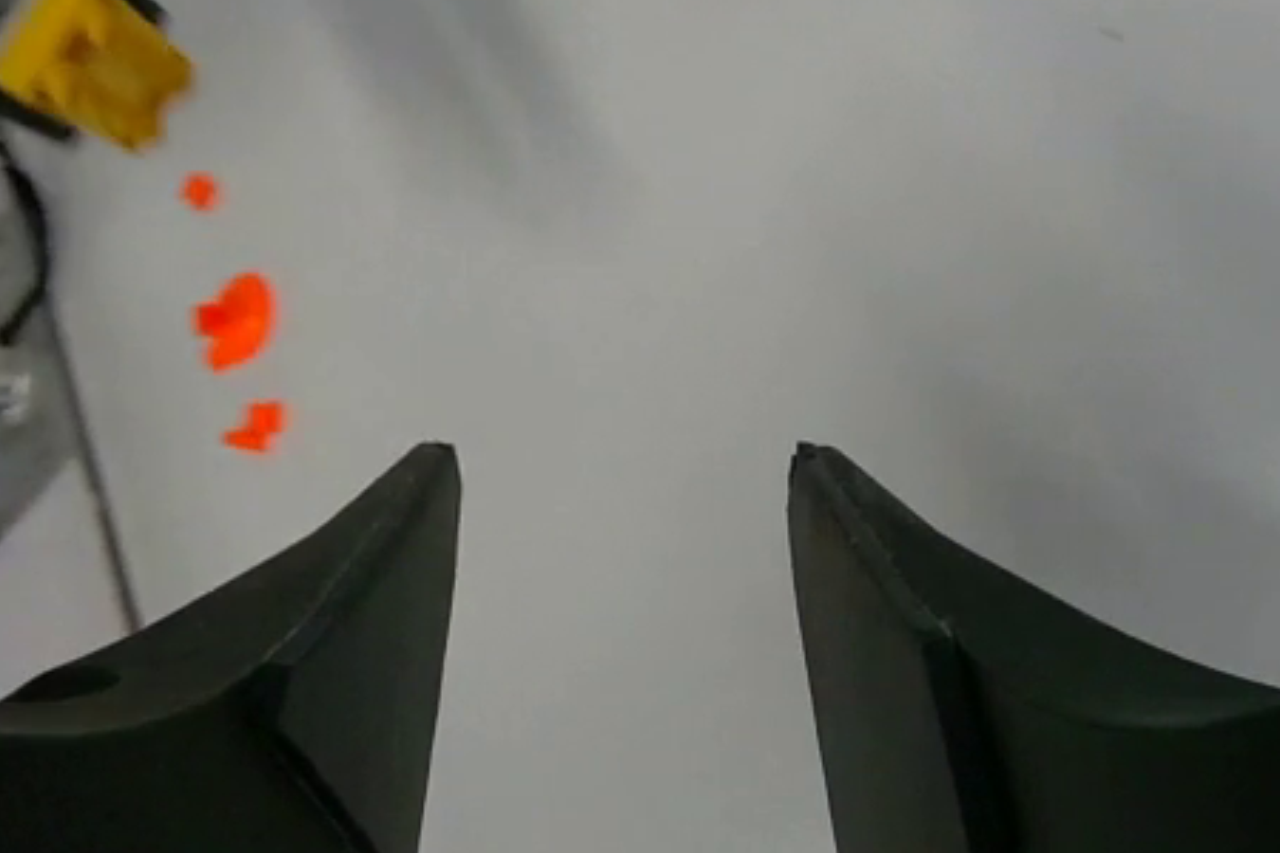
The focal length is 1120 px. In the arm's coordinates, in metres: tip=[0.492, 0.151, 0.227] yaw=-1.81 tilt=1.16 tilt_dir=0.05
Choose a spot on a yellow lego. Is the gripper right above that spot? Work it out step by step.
Yellow lego: at (89, 61)
Going straight down, the gripper lands at: (1044, 516)
Offset right in the image ~ -0.170 m
Offset up in the image ~ 0.109 m
Image right, in the arm's axes = (cos(yaw), sin(yaw)) = (cos(-1.81), sin(-1.81)) = (-0.237, -0.972)
Image up, in the arm's axes = (-sin(yaw), cos(yaw)) = (0.972, -0.237)
Move = offset right * image right + offset up * image up = -0.170 * (-0.237, -0.972) + 0.109 * (0.972, -0.237) = (0.146, 0.139) m
Target = tip + move = (0.492, 0.151) + (0.146, 0.139) = (0.638, 0.290) m
Distance to move = sqrt(0.146**2 + 0.139**2) = 0.202 m
Lined up (within 0.02 m)? 0.202 >= 0.02, so no
